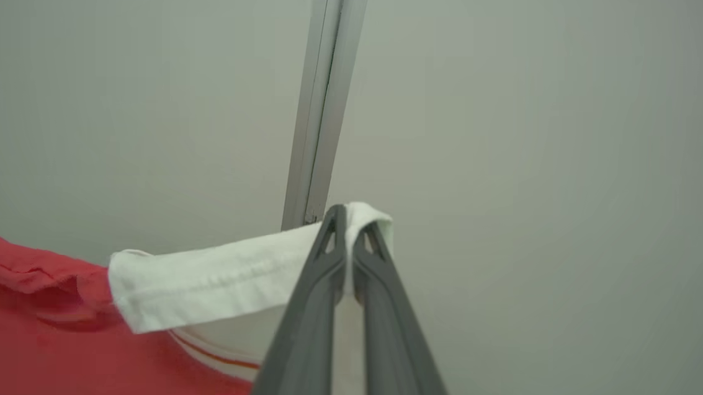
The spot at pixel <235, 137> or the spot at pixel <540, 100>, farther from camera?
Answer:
spot at pixel <235, 137>
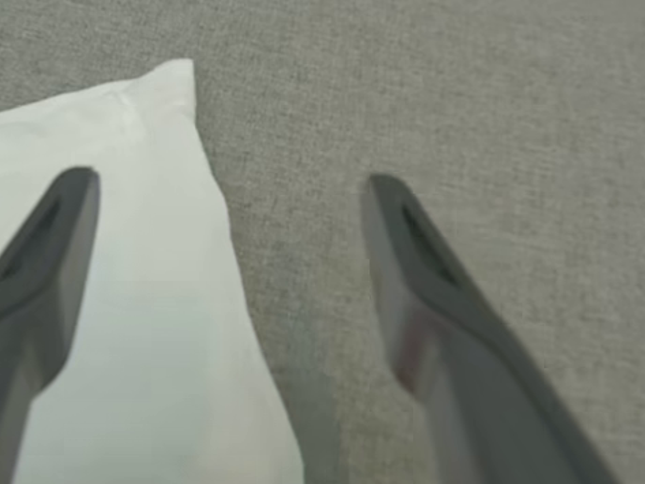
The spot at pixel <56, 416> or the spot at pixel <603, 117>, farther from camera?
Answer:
spot at pixel <603, 117>
